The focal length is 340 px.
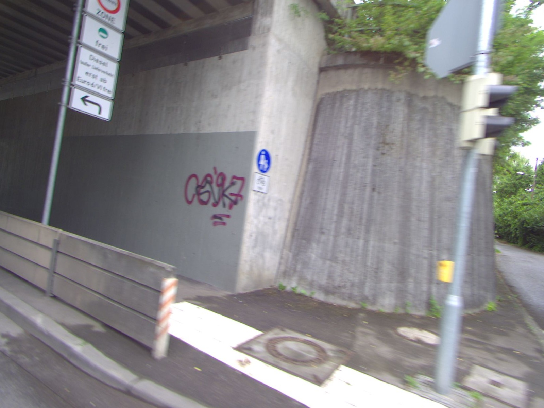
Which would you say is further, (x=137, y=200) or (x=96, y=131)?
(x=96, y=131)

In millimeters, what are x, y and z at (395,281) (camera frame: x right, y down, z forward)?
(2114, 1269, 5632)

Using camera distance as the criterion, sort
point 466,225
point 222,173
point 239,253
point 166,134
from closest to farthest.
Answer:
point 466,225 < point 239,253 < point 222,173 < point 166,134

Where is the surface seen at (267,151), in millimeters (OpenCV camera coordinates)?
(-81, -857, 5762)

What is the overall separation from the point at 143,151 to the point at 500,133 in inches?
257

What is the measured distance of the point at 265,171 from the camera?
5.75 meters

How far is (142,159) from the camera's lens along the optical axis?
7361 mm

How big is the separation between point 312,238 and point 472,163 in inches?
133

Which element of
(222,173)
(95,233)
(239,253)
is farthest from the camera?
(95,233)

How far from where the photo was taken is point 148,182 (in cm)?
714

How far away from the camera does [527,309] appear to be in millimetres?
7148

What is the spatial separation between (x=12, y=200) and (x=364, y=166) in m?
11.4

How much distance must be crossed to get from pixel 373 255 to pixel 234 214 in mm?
2507

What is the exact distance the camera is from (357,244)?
5847mm

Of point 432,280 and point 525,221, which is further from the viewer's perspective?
point 525,221

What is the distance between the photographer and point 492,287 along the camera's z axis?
254 inches

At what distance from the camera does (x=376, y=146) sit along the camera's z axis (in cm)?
613

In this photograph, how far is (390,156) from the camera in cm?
605

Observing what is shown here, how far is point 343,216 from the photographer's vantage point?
6.01 meters

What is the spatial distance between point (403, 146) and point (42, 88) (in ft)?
35.6

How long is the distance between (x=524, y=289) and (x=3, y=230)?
12106 mm

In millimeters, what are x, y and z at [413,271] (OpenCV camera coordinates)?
(2447, 1126, 5684)

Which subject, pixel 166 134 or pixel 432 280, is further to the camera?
pixel 166 134
